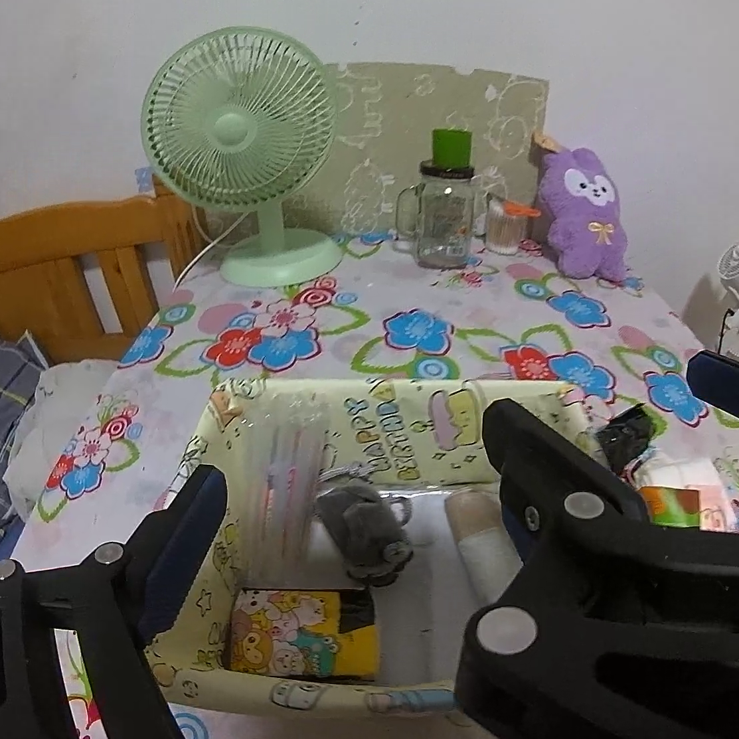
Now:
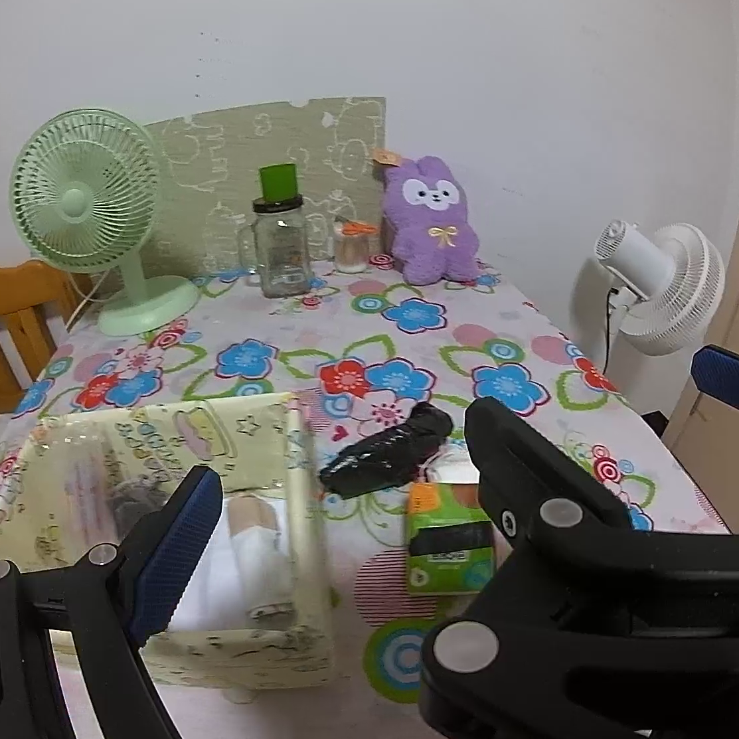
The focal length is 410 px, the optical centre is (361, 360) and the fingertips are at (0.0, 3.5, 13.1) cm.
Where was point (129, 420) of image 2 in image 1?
[366, 396]
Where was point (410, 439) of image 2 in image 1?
[629, 441]
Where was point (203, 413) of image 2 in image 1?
[469, 396]
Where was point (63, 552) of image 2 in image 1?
[237, 555]
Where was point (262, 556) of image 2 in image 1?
[508, 561]
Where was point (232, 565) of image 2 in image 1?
[461, 571]
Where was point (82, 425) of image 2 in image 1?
[294, 397]
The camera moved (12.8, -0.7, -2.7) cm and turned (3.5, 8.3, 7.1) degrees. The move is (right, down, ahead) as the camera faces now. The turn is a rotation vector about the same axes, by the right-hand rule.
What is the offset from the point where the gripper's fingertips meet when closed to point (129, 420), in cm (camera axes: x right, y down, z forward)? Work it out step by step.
Match in image 1: (366, 396)
Lens distortion: too large to triangulate
Estimated depth ≈ 23.6 cm
Right of the camera ≈ -15.3 cm
Down from the camera ≈ 3.9 cm
Offset = (right, down, depth) - fingertips = (-15.3, 3.9, 23.6) - (0.0, 3.5, 13.1) = (-15.3, 0.4, 10.5) cm
Between the fingers? no
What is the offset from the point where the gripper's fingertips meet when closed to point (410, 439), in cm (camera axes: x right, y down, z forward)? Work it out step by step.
Match in image 1: (629, 441)
Lens distortion: too large to triangulate
Estimated depth ≈ 29.3 cm
Right of the camera ≈ 3.5 cm
Down from the camera ≈ 5.8 cm
Offset = (right, down, depth) - fingertips = (3.5, 5.8, 29.3) - (0.0, 3.5, 13.1) = (3.5, 2.3, 16.2) cm
Between the fingers? no
